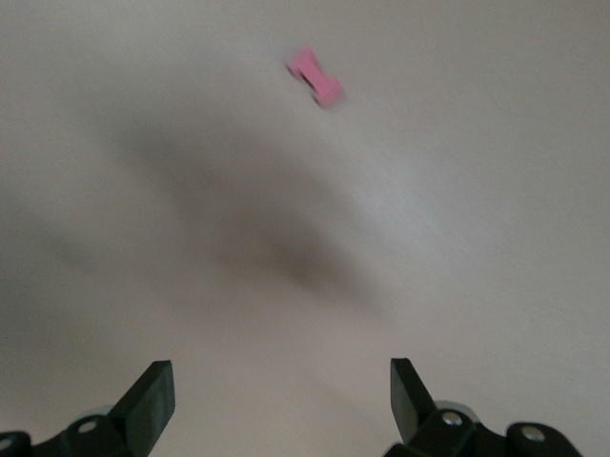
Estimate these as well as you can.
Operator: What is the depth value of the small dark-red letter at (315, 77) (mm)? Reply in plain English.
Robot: Relative to the camera, the small dark-red letter at (315, 77) sits at a depth of 224 mm.
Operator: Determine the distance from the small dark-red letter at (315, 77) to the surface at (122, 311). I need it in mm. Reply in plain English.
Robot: The small dark-red letter at (315, 77) and the surface at (122, 311) sit about 201 mm from each other.
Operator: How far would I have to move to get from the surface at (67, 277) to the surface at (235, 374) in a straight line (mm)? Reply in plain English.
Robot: The actual distance between the surface at (67, 277) and the surface at (235, 374) is close to 133 mm.
